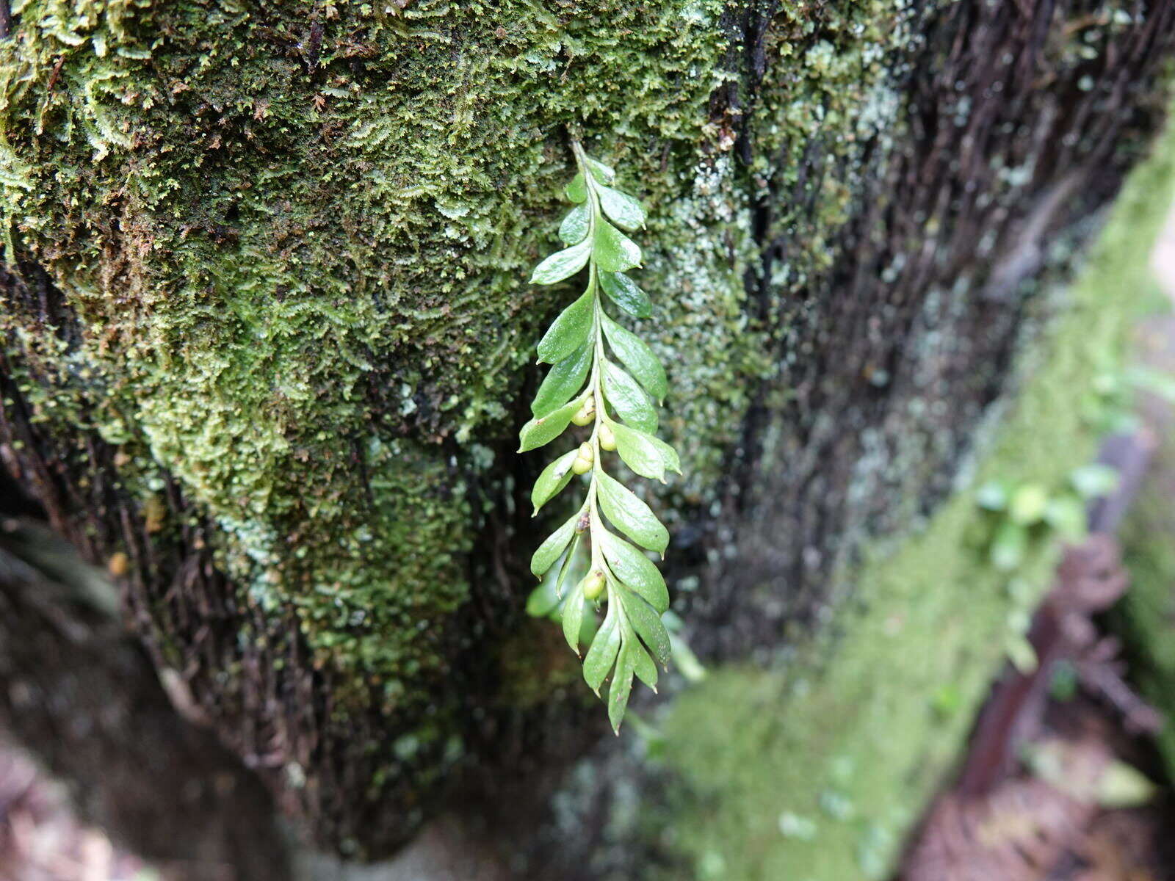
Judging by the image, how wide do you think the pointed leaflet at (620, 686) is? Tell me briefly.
Probably around 4 mm.
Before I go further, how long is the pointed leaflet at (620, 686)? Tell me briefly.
15 mm end to end.
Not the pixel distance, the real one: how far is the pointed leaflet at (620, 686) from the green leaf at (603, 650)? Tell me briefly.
About 7 mm, straight-line.
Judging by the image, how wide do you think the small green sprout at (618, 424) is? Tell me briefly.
I'd put it at 26 mm.
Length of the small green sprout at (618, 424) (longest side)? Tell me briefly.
I'd put the small green sprout at (618, 424) at 104 mm.
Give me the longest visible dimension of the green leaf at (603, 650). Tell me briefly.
Around 15 mm, longest side.
